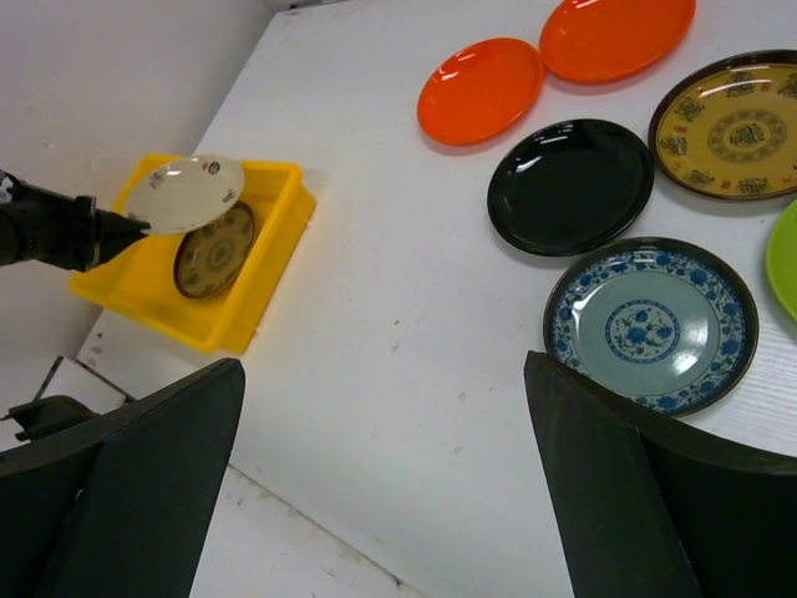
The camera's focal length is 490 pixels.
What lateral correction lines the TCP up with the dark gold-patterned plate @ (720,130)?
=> 282 mm right
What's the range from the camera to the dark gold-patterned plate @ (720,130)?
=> 419 mm
